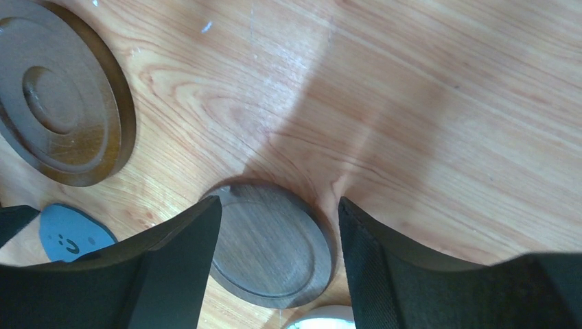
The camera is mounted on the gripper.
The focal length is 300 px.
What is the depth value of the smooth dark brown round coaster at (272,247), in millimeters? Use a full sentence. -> The camera depth at the smooth dark brown round coaster at (272,247) is 176 mm.
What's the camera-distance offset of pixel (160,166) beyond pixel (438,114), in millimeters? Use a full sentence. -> In this image, pixel (160,166) is behind pixel (438,114) by roughly 57 mm.
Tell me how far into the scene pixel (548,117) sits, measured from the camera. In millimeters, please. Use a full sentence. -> Relative to the camera, pixel (548,117) sits at a depth of 110 mm.
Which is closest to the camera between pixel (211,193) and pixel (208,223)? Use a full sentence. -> Of pixel (211,193) and pixel (208,223), nearest the camera position is pixel (208,223).
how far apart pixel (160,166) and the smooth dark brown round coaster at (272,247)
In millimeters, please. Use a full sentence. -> A string stretched from pixel (160,166) to the smooth dark brown round coaster at (272,247) would measure 83 mm.
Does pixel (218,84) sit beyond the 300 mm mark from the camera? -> no
